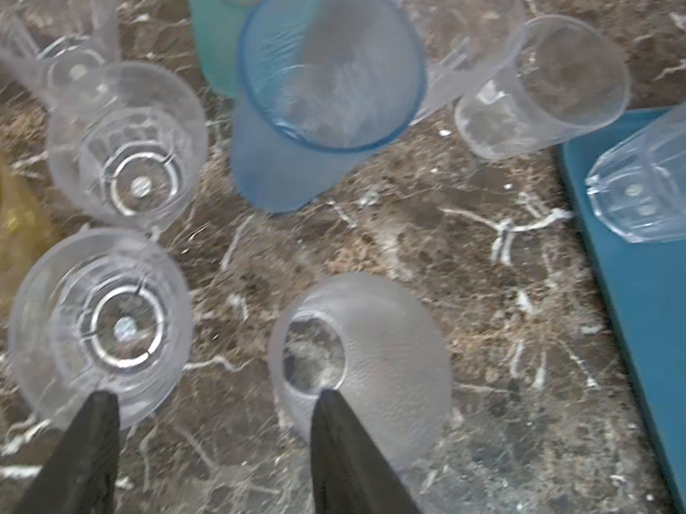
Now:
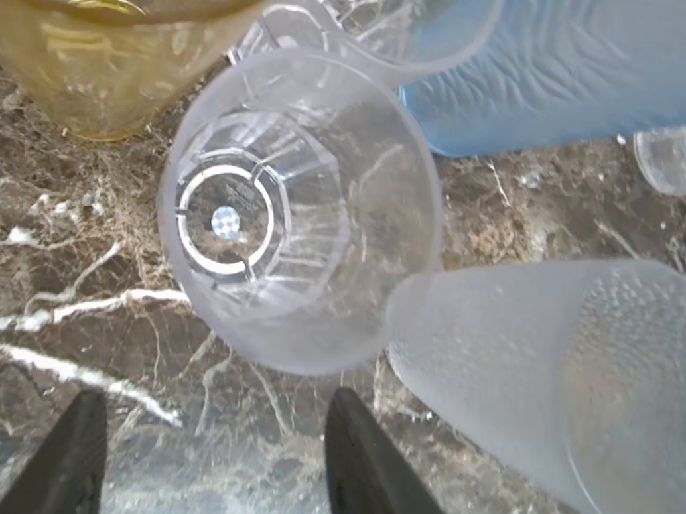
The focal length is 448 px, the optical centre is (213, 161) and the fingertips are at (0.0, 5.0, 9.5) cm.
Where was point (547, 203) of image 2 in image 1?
[390, 211]
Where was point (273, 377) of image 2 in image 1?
[193, 428]
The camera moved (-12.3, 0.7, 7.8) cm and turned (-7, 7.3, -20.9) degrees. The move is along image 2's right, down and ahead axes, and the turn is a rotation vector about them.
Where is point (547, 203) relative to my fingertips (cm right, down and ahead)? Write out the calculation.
Same point in image 1: (390, 211)
Lens distortion: small
With the camera's turn undone = (390, 211) rotated by (7, -7.3, 20.9) degrees = (308, 203)
Parallax in x = 308 − 547 = -239 px
Pixels from centre = 308 − 213 = 95 px
Depth = (focal length × move right − pixels from centre × move ahead) ÷ parallax = (448 × (-12.3) − 95 × 7.8) ÷ (-239) = (-5510.4 − 741) ÷ (-239) = -6251.4 ÷ (-239) = 26.2 cm
Right of the camera ≈ 19.6 cm
Down from the camera ≈ 2.3 cm
Offset = (right, down, depth) − fingertips = (19.6, 2.3, 26.2) − (0.0, 5.0, 9.5) = (19.6, -2.7, 16.7) cm
If I closed now, would that point be between the fingertips? no
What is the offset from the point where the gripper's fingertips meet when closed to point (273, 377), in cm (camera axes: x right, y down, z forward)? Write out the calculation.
Same point in image 1: (193, 428)
Lens distortion: small
With the camera's turn undone = (193, 428) rotated by (7, -7.3, 20.9) degrees = (57, 332)
Parallax in x = 57 − 273 = -216 px
Pixels from centre = 57 − 213 = -156 px
Depth = (focal length × move right − pixels from centre × move ahead) ÷ parallax = (448 × (-12.3) − (-156) × 7.8) ÷ (-216) = (-5510.4 − (-1216.8)) ÷ (-216) = -4293.6 ÷ (-216) = 19.9 cm
Right of the camera ≈ 2.6 cm
Down from the camera ≈ 9.0 cm
Offset = (right, down, depth) − fingertips = (2.6, 9.0, 19.9) − (0.0, 5.0, 9.5) = (2.6, 4.0, 10.4) cm
If I closed now, would that point be between the fingertips? no
